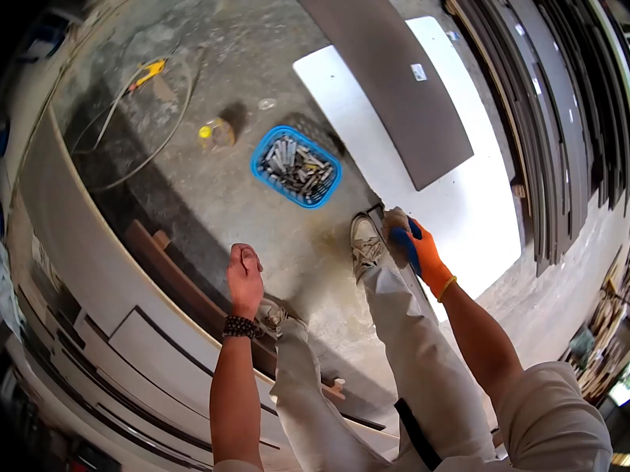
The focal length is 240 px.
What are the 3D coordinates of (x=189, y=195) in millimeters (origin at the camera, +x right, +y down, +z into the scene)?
(-447, -143, 770)

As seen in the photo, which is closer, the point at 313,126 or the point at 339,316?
the point at 313,126

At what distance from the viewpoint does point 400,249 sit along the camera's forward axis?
0.496m

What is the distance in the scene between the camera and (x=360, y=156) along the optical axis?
69.3cm

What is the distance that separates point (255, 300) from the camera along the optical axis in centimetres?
42.6

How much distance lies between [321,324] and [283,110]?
0.848 metres

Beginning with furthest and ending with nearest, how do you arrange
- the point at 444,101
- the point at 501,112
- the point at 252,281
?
the point at 501,112 → the point at 444,101 → the point at 252,281

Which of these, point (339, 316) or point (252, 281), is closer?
point (252, 281)

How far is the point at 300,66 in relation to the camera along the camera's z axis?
582 mm

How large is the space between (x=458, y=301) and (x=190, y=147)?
0.872m

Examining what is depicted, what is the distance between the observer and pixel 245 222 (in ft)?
2.717

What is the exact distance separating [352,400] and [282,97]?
154.4cm

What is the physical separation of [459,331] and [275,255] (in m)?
0.667

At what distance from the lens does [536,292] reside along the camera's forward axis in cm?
123.0

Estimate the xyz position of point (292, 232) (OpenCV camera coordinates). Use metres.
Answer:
(-0.078, -0.012, 0.855)

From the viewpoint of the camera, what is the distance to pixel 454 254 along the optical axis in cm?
85.1

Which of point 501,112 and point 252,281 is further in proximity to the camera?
point 501,112

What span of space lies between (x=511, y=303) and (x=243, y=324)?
1688 millimetres

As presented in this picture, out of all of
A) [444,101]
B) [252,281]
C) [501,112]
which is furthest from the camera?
[501,112]

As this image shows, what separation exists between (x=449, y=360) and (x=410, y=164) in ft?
1.916

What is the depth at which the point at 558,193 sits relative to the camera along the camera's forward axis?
636 mm

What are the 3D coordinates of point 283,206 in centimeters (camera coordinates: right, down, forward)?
(-10.9, -10.0, 81.9)

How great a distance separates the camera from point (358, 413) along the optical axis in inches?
49.12
